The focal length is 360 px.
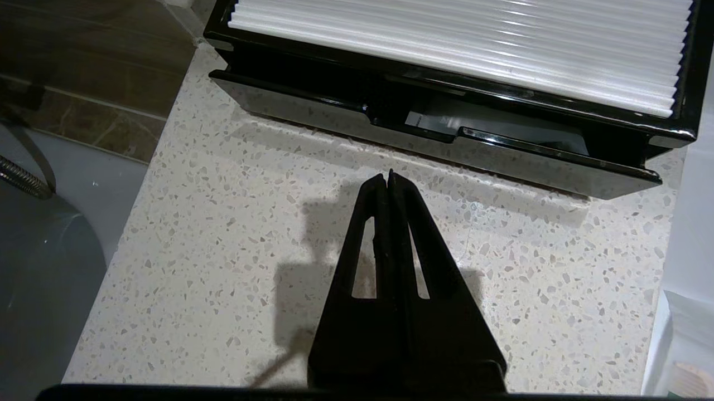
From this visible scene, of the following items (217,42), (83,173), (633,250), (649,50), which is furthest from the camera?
(83,173)

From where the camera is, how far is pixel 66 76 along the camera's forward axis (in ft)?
1.950

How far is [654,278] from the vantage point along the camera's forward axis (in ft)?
0.643

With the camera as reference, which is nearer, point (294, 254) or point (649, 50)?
point (649, 50)

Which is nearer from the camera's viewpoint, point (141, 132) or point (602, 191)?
point (602, 191)

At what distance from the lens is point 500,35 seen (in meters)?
0.157

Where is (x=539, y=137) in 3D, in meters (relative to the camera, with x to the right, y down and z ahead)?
(0.085, -0.031, 0.169)

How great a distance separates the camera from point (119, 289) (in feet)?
0.759

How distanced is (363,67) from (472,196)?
0.332ft

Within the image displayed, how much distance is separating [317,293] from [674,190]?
21.2 cm

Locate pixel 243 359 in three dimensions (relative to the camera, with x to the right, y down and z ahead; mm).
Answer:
(-67, 92, 213)

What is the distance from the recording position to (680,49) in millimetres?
148

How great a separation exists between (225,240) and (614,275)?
0.227 meters

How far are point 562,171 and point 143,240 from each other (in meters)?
0.248

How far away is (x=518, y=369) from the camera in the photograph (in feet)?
0.637

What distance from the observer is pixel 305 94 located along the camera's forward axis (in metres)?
0.176

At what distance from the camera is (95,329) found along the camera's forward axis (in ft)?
0.752

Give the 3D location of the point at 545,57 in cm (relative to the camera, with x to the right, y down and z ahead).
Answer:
(8.0, -6.2, 15.3)

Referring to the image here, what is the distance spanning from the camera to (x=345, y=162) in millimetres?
227

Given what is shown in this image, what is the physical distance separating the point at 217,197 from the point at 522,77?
0.186 metres

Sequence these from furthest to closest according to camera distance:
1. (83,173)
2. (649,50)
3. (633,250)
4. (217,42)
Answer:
(83,173) > (633,250) > (217,42) > (649,50)

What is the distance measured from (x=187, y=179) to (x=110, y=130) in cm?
43.8

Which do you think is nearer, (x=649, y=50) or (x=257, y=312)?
(x=649, y=50)
